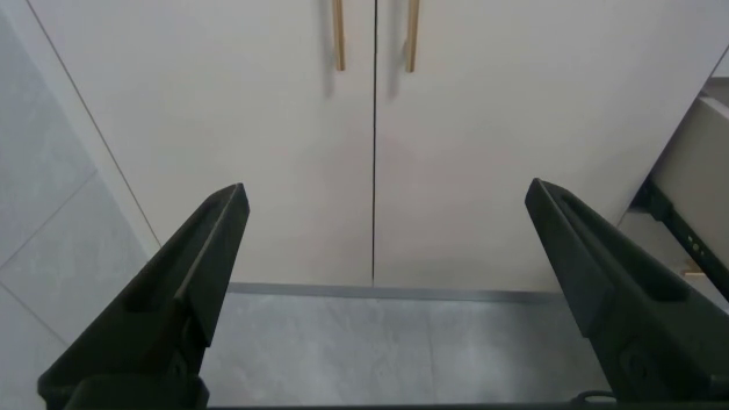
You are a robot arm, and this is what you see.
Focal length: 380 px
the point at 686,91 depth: 471 mm
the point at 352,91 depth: 484 mm
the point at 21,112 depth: 452 mm
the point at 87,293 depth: 569 mm
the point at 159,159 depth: 565 mm
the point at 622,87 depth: 470 mm
